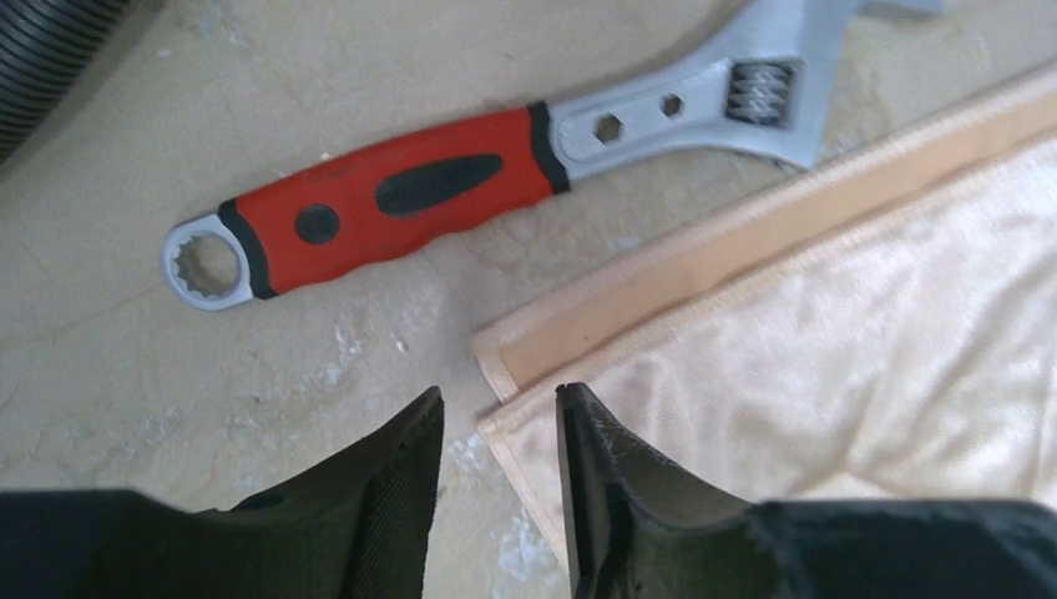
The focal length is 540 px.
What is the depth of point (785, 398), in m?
0.199
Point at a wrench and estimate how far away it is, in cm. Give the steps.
Position in the image: (416, 187)
Edge pixels: (169, 232), (835, 70)
Span in pixels = sqrt((835 - 169)^2 + (232 - 70)^2) = 685 px
Actual span ≈ 21.1 cm
Depth = focal length * actual span / span in pixels = 540 * 21.1 / 685 = 16.6 cm
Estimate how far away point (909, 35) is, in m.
0.170
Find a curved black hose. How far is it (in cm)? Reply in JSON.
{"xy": [52, 30], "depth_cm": 14.4}
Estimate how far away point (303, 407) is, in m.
0.195
